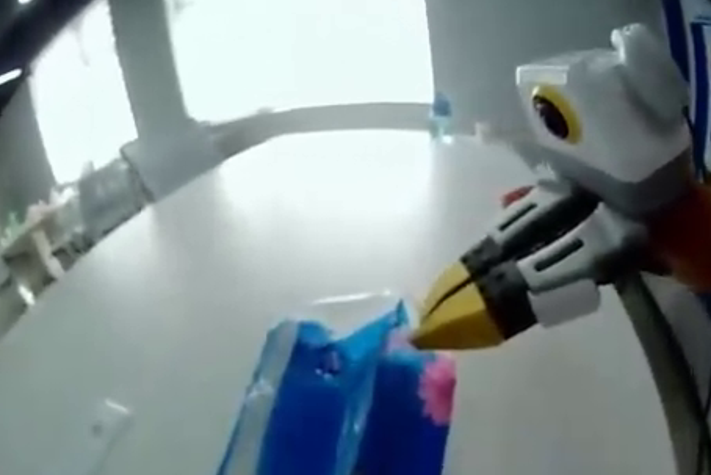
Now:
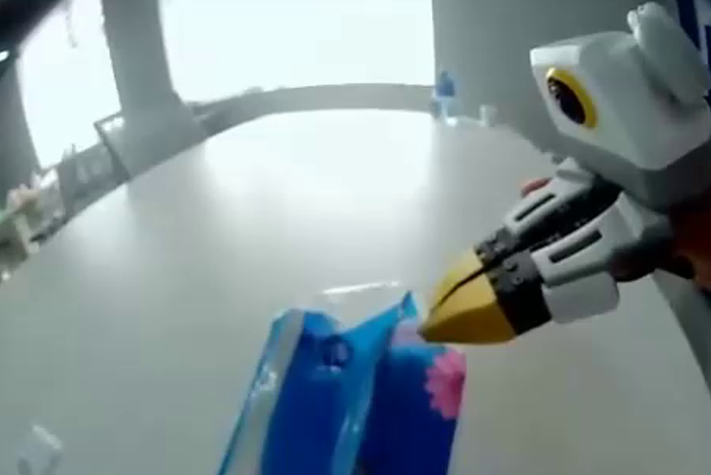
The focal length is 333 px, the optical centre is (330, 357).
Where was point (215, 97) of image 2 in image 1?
[227, 118]
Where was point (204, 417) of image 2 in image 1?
[244, 382]
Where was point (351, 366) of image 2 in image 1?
moved
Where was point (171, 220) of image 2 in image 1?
[202, 241]
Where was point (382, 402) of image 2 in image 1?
moved
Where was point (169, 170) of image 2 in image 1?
[192, 192]
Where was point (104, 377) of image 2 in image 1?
[163, 360]
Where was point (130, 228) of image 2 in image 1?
[166, 246]
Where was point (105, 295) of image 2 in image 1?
[154, 302]
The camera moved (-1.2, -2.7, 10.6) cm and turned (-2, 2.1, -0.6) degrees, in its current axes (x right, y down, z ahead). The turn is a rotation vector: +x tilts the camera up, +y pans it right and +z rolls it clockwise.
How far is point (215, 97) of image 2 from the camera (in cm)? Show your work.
Same point in image 1: (227, 118)
Lens distortion: too large to triangulate
Estimated depth ≈ 165.2 cm
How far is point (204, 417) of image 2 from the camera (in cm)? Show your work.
Same point in image 1: (244, 382)
Lens distortion: too large to triangulate
Estimated depth ≈ 20.6 cm
